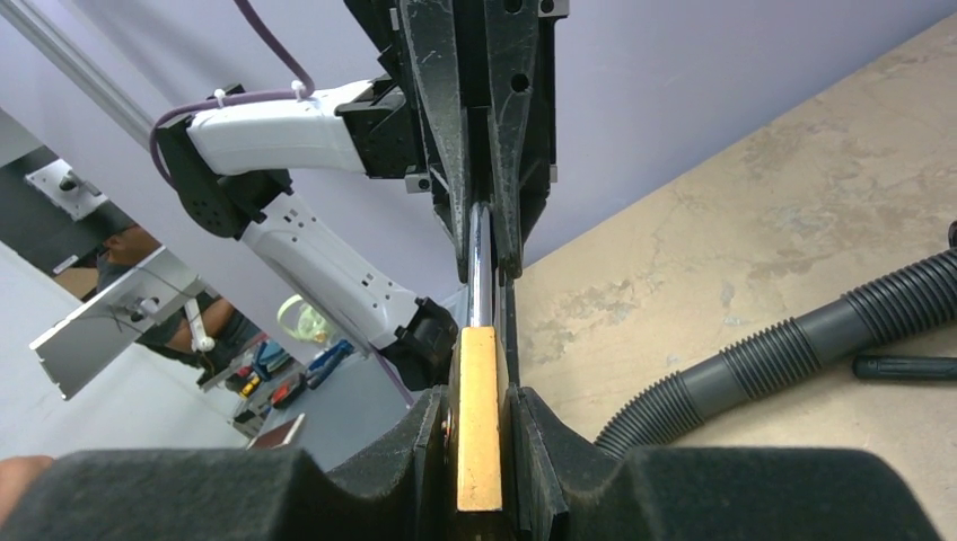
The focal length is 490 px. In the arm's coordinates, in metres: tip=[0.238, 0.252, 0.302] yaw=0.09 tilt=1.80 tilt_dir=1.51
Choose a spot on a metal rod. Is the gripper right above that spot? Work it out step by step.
Metal rod: at (480, 224)
Going straight down, the gripper lands: below the image
Error right in the image ≈ 0.019 m
Error up in the image ≈ 0.057 m
Image right, in the arm's axes = (cos(yaw), sin(yaw)) = (cos(0.09), sin(0.09)) = (0.996, 0.090)
Image up, in the arm's axes = (-sin(yaw), cos(yaw)) = (-0.090, 0.996)
Move = error right * image right + error up * image up = 0.019 * (0.996, 0.090) + 0.057 * (-0.090, 0.996) = (0.014, 0.058) m
Target = tip + move = (0.238, 0.252) + (0.014, 0.058) = (0.252, 0.310) m
Length of the move = sqrt(0.014^2 + 0.058^2) = 0.060 m
Lined up (within 0.02 m)? 0.060 >= 0.02, so no
